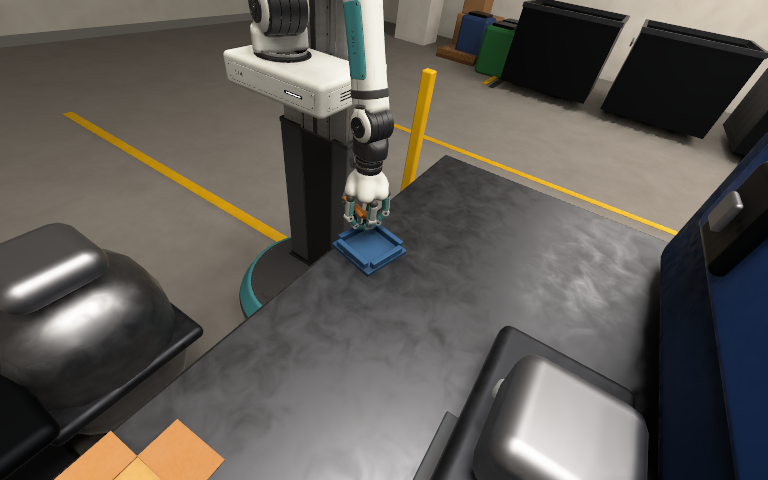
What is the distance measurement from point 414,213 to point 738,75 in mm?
4585

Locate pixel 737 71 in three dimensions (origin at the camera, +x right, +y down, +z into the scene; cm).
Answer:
(354.4, -168.9, 351.8)

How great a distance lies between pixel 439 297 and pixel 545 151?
322.3 centimetres

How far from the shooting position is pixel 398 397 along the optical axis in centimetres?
59.5

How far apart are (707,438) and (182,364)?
1.42 meters

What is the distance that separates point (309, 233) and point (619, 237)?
3.586 ft

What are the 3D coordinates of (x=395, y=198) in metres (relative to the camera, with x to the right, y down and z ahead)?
(0.034, -0.123, 1.036)

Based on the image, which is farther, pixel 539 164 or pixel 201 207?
pixel 539 164

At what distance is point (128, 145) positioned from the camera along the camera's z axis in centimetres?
261.7

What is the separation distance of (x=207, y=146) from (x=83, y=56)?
2548 millimetres

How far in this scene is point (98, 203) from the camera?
2.12 meters

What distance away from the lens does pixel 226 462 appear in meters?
0.50

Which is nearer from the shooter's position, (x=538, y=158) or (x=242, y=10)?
(x=538, y=158)

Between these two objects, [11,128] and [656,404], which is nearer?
[656,404]

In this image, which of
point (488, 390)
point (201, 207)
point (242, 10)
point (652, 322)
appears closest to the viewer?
point (488, 390)

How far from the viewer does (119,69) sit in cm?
370.2

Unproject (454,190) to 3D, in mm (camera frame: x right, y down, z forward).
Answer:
(223, -156, 1109)

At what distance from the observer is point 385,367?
2.075ft

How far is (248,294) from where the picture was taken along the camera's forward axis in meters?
1.46

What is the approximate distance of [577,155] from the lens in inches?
137.03

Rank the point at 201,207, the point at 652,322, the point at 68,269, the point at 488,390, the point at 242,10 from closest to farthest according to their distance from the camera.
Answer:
the point at 488,390 → the point at 652,322 → the point at 68,269 → the point at 201,207 → the point at 242,10

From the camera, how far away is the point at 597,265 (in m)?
0.92

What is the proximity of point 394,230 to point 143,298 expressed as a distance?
0.78 metres
